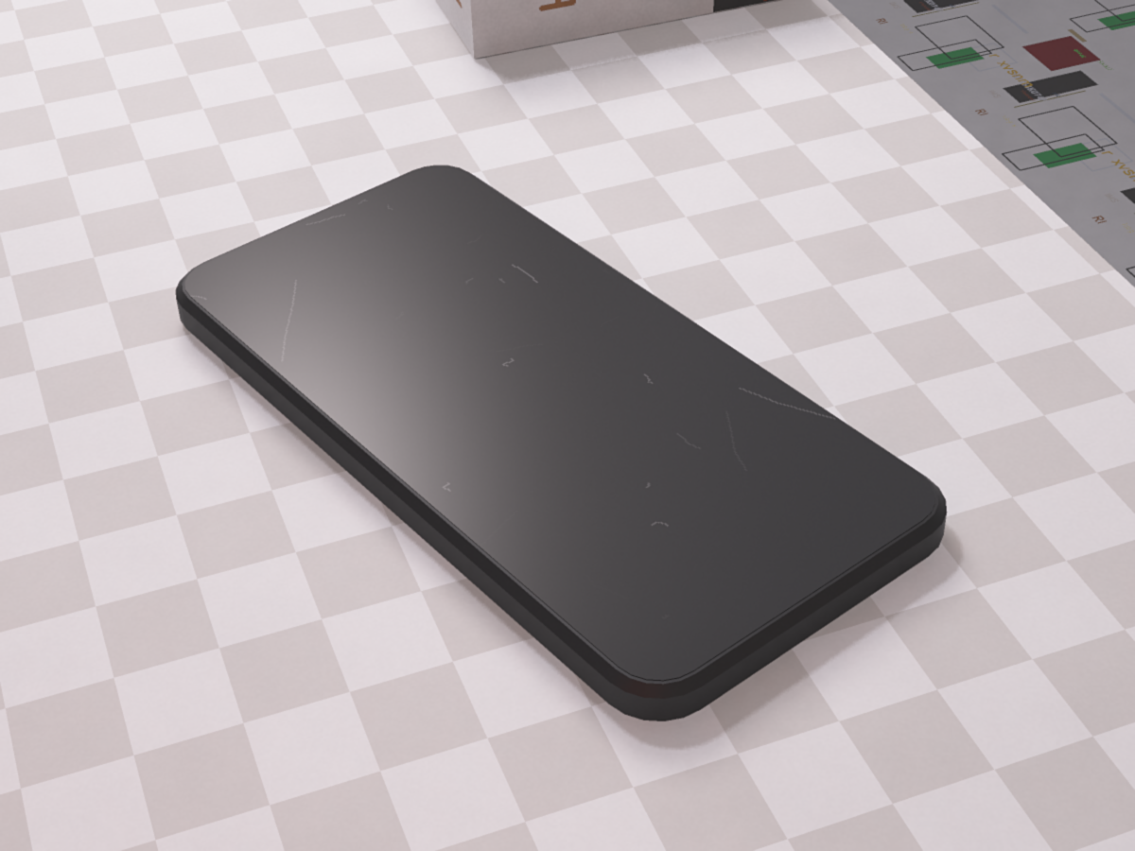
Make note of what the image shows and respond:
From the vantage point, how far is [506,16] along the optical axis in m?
0.421

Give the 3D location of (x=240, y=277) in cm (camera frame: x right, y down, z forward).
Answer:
(-6.2, -2.8, 34.7)

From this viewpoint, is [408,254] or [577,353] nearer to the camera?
[577,353]

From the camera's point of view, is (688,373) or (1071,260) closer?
(688,373)

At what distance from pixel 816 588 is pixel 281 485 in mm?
94

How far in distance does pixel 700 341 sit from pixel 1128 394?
0.077 m

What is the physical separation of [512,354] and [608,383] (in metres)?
0.019

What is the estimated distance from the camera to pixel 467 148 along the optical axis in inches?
15.60

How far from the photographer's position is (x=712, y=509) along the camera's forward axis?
29.5cm

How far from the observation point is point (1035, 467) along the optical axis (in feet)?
1.027

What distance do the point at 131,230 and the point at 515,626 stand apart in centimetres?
13.9

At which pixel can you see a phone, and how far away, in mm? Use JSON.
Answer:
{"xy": [565, 436], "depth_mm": 310}

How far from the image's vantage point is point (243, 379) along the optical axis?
334mm

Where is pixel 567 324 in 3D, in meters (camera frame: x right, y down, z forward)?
(0.000, -0.018, 0.333)

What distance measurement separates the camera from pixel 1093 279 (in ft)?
1.162

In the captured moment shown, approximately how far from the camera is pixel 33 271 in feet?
1.197

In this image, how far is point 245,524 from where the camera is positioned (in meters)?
0.307

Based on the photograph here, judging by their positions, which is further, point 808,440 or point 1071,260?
point 1071,260
